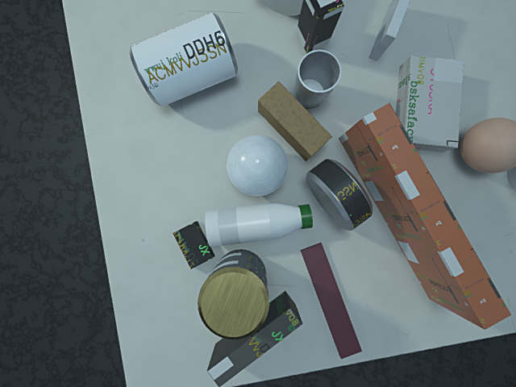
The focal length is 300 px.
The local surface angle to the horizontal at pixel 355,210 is 28°.
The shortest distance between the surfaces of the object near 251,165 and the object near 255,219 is 1.1 centimeters.
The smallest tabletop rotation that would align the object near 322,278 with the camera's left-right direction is 70°.
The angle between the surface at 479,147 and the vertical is 28°.
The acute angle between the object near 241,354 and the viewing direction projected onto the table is 58°.
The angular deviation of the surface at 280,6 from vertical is 0°.
